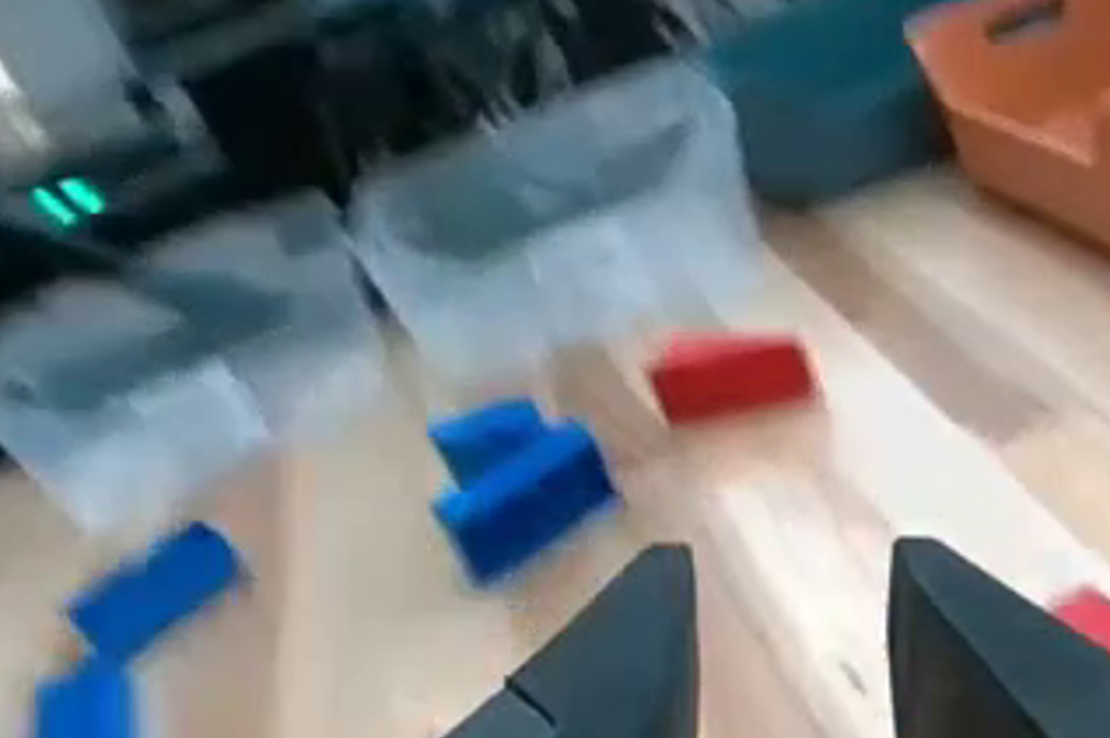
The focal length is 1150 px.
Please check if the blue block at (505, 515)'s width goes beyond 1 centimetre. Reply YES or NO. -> YES
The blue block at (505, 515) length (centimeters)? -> 6.2
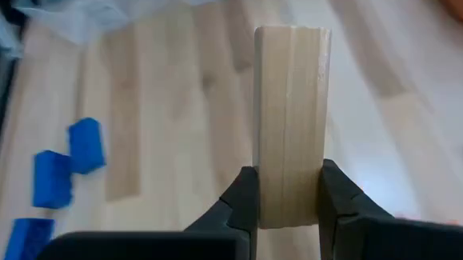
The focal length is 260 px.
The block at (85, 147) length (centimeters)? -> 6.7
